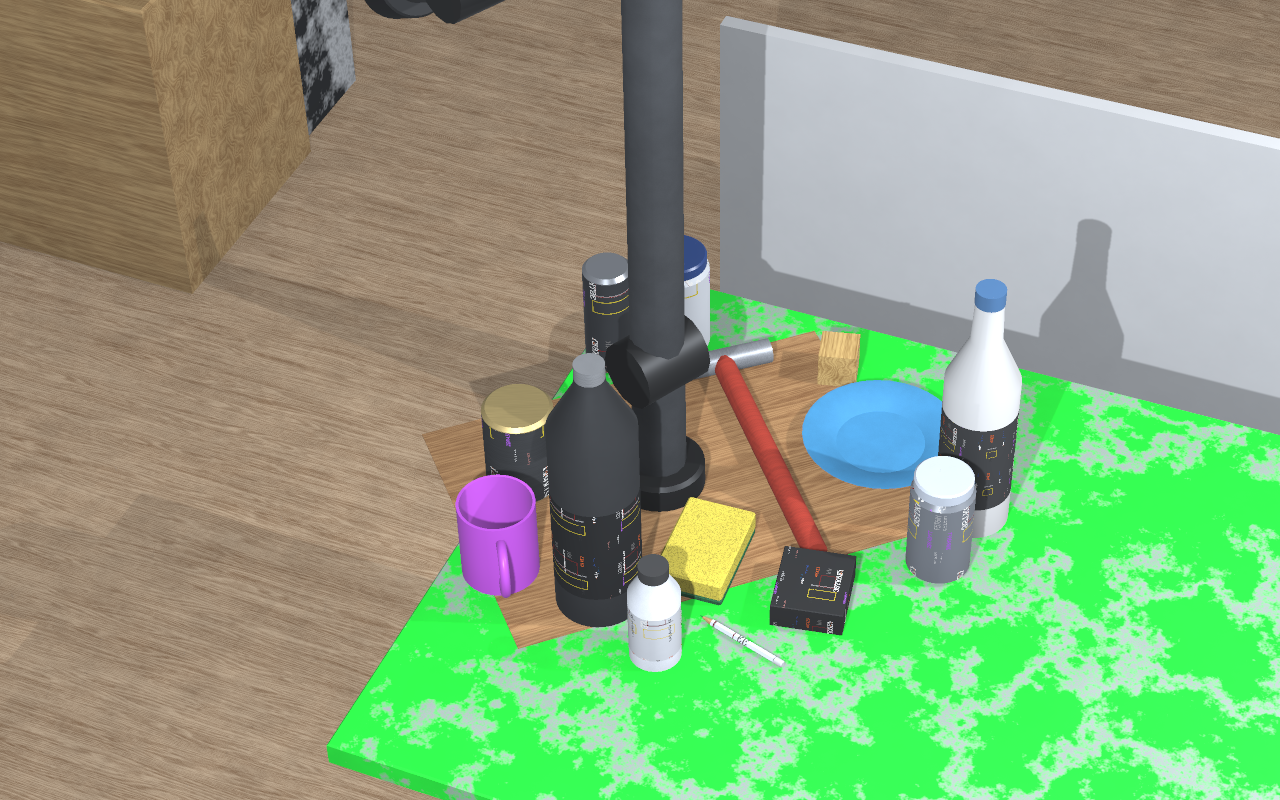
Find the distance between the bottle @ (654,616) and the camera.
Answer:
The bottle @ (654,616) lies at roughly 2.49 meters from the camera.
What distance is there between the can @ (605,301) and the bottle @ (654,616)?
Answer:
In the real scene, the can @ (605,301) and the bottle @ (654,616) are separated by 0.43 meters, point to point.
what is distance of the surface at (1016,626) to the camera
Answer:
The surface at (1016,626) appears at a camera distance of 2.58 meters.
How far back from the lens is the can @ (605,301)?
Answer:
The can @ (605,301) appears at a camera distance of 2.79 meters.
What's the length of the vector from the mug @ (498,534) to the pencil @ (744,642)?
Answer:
Taking depth into account, the mug @ (498,534) and the pencil @ (744,642) are 0.26 meters apart.
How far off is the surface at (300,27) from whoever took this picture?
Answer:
The surface at (300,27) lies at roughly 4.10 meters from the camera.
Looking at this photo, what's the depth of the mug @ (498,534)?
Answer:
The mug @ (498,534) appears at a camera distance of 2.56 meters.
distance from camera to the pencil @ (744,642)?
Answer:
From the viewpoint of this photo, the pencil @ (744,642) is 2.56 meters away.
